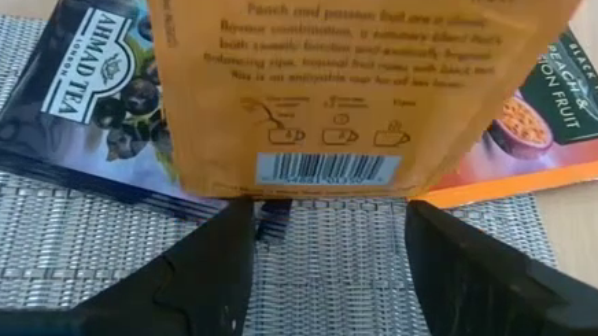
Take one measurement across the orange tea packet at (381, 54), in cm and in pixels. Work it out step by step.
True size ≈ 5.9 cm
Edges: (157, 54), (539, 54)
Size in the image = 539 - 157 = 382 px
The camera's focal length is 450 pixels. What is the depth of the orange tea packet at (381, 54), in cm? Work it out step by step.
Distance = focal length × true size / size in the image = 450 × 5.9 / 382 = 7.0 cm
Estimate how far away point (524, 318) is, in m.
0.062
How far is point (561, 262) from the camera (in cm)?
11.1
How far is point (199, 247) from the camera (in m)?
0.079
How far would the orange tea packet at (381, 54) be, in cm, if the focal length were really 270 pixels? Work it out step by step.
Distance = focal length × true size / size in the image = 270 × 5.9 / 382 = 4.2 cm
